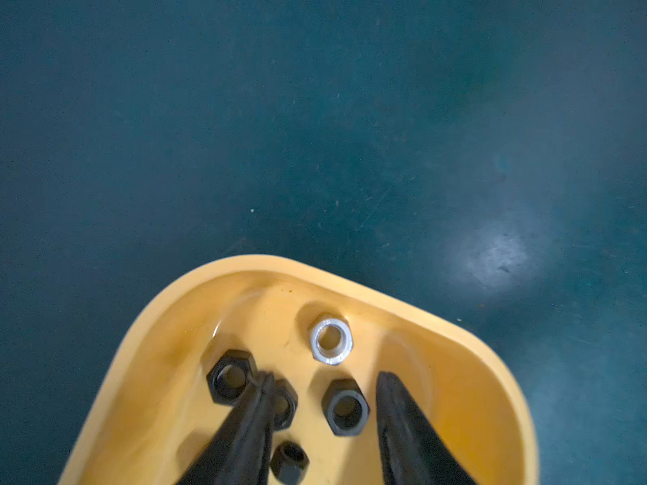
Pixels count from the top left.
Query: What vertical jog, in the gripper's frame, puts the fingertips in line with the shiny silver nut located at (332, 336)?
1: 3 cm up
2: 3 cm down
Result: 2
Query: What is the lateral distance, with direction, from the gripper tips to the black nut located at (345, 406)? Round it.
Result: 1 cm to the right
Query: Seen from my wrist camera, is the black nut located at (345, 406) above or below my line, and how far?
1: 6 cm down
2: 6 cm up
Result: 1
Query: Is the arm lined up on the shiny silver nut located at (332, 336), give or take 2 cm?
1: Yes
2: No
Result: 2
